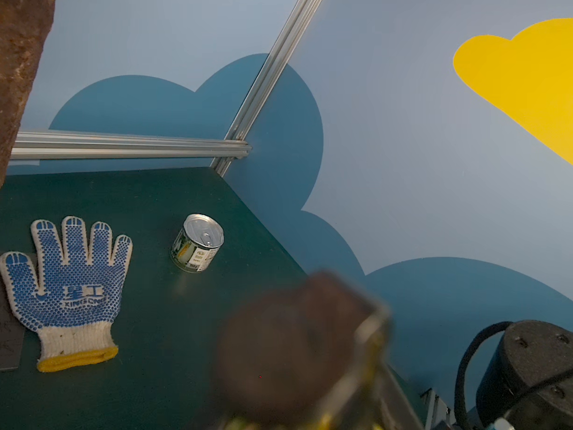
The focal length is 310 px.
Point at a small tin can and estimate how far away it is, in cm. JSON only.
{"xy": [199, 240], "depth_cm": 50.7}
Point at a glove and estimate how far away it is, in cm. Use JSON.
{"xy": [64, 300], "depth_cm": 37.3}
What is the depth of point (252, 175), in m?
0.81
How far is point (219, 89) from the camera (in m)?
0.69
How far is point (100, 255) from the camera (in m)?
0.44
